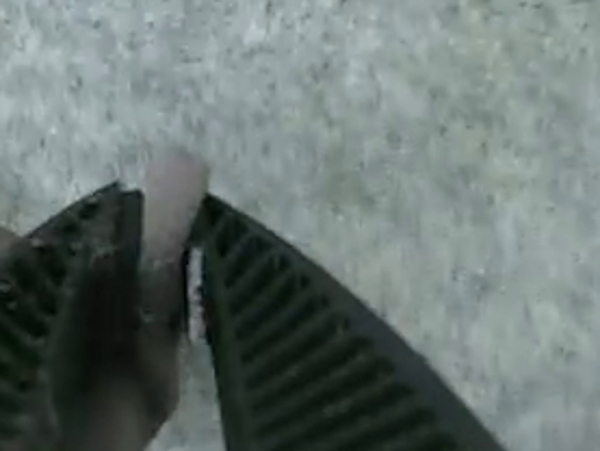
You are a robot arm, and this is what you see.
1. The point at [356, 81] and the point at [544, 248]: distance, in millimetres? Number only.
44
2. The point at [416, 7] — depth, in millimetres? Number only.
166
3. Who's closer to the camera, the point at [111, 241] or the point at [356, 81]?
point at [111, 241]
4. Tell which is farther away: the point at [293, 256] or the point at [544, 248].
point at [544, 248]
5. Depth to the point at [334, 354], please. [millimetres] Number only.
106
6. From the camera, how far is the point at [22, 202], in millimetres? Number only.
145
